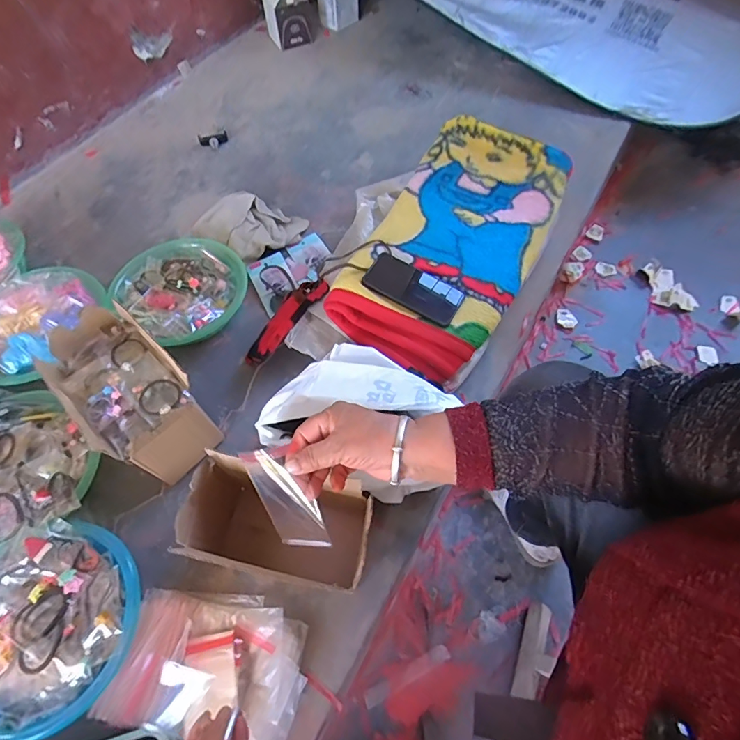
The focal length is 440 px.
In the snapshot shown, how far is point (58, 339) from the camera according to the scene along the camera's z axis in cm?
62.1

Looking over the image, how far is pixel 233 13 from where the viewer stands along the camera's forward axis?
4.626 feet

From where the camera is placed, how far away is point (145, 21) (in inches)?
46.67

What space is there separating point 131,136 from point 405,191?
815 mm

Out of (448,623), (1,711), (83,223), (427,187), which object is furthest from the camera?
(83,223)

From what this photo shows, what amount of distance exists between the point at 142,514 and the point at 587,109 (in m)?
1.414

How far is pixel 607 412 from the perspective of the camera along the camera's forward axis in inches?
13.90

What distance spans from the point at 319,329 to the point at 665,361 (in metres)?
0.769

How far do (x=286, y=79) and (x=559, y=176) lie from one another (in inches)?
36.70

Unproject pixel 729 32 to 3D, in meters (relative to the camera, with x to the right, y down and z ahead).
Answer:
(1.013, -0.950, 1.243)

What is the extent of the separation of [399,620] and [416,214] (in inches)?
28.75

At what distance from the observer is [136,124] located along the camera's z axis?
120.7 centimetres

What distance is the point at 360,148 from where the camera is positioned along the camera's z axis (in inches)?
43.54

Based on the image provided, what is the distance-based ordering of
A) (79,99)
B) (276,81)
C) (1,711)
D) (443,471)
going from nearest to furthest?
1. (443,471)
2. (1,711)
3. (79,99)
4. (276,81)

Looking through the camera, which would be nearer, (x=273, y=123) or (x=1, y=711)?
(x=1, y=711)

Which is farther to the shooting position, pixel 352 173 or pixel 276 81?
pixel 276 81

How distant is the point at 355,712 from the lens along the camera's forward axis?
685 millimetres

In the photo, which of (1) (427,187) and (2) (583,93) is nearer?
(1) (427,187)

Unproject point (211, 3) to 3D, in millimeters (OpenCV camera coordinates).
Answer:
(-474, -1095, 1320)

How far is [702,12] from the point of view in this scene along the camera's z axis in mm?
1329

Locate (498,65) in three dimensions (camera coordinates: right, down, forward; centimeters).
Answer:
(38.4, -90.9, 131.9)

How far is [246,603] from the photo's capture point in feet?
1.948

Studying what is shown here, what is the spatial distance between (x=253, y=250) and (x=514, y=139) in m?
0.558
